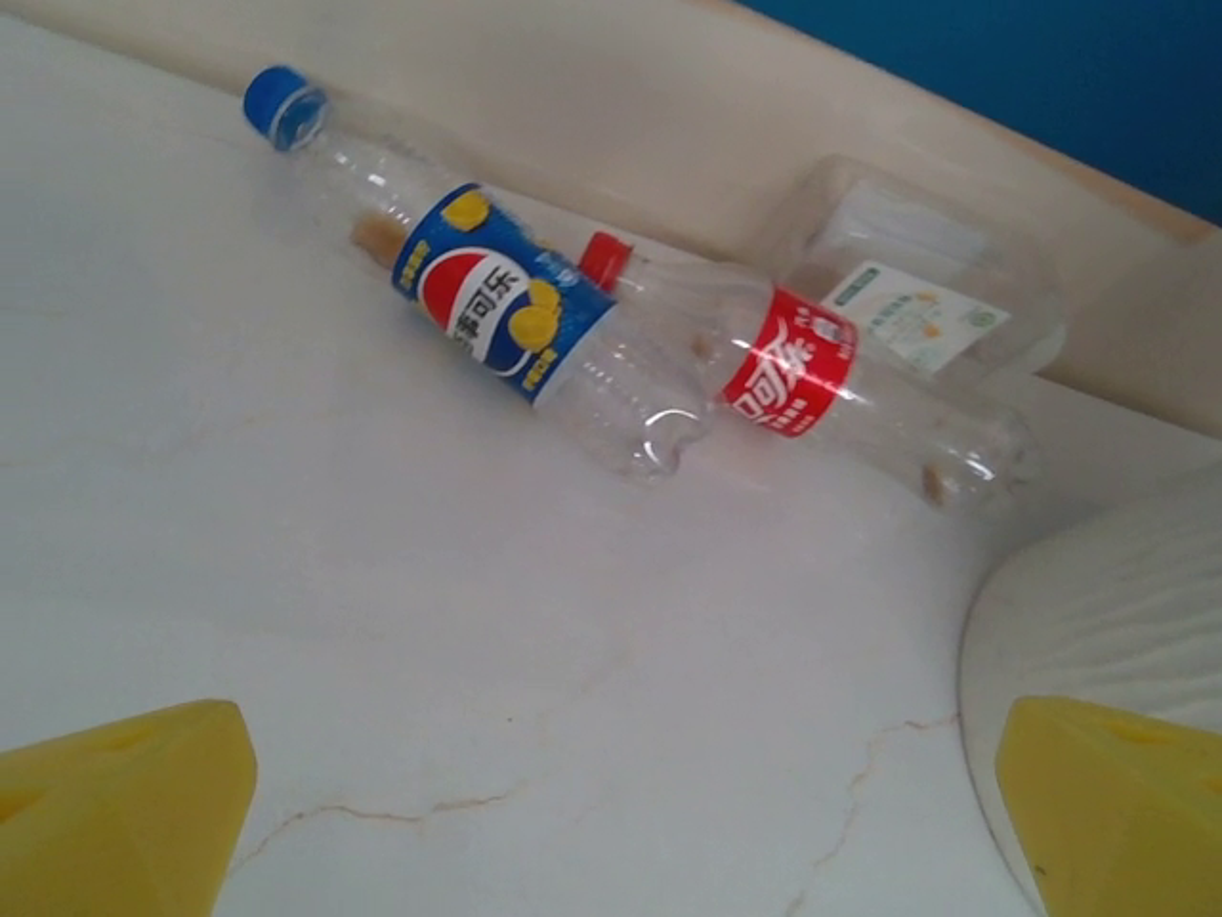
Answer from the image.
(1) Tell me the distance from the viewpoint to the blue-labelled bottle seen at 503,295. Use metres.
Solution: 0.288 metres
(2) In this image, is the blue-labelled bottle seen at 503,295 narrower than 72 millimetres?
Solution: yes
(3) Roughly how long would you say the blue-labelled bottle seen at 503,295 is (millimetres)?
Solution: 230 millimetres
